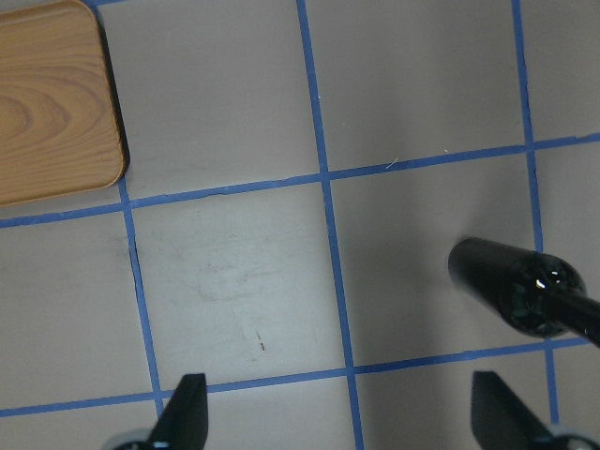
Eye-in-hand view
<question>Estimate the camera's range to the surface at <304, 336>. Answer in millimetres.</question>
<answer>Roughly 531mm</answer>
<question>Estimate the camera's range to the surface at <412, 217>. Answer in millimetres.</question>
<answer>Roughly 516mm</answer>
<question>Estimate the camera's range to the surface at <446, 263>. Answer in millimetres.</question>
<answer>Roughly 520mm</answer>
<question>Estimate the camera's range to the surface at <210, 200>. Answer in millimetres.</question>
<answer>Roughly 520mm</answer>
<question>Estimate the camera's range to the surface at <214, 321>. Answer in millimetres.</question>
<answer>Roughly 532mm</answer>
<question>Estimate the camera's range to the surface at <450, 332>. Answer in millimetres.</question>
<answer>Roughly 526mm</answer>
